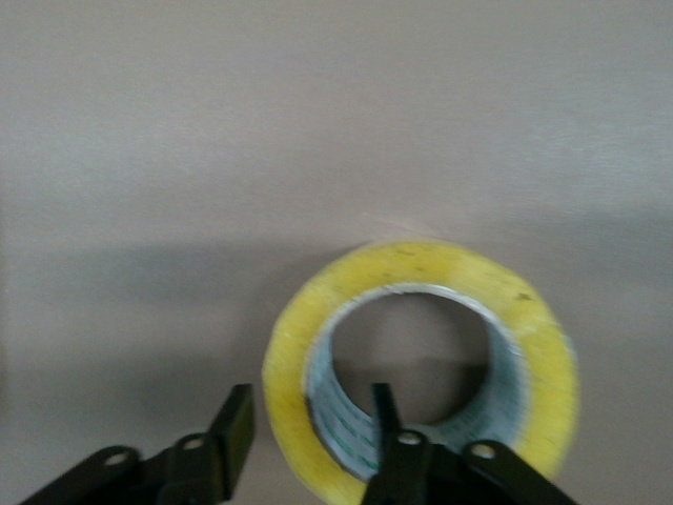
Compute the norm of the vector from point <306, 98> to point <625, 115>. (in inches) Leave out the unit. 5.5
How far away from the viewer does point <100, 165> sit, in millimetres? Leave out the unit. 206
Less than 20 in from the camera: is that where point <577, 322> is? yes
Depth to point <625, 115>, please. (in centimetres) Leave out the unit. 17.2
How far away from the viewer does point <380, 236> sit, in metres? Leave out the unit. 0.190
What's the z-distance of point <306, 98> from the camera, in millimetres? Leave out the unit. 190
